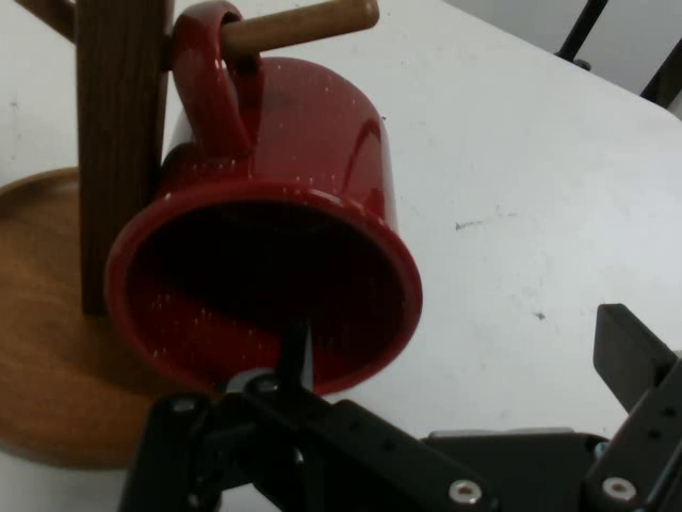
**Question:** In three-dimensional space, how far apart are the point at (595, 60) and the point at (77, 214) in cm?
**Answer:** 85.7 cm

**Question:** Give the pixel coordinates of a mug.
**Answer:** (299, 138)

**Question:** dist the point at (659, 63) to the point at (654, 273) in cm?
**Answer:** 63.9 cm

